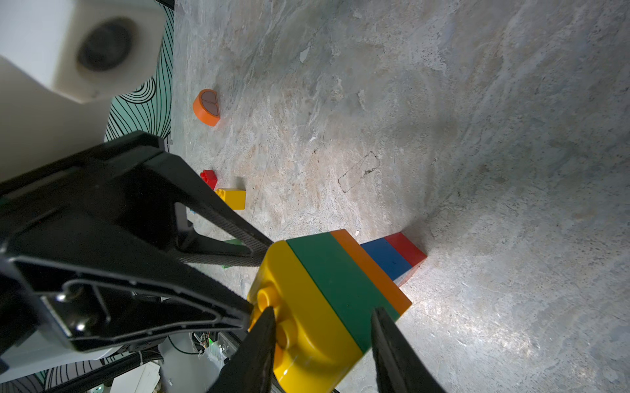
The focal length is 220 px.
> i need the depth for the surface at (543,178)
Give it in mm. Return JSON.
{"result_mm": 157}
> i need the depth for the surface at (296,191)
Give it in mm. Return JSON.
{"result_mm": 308}
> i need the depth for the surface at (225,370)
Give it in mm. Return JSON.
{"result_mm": 64}
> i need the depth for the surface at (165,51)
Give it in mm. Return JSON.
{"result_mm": 648}
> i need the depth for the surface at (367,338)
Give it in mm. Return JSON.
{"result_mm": 97}
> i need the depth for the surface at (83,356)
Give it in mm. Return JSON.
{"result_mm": 92}
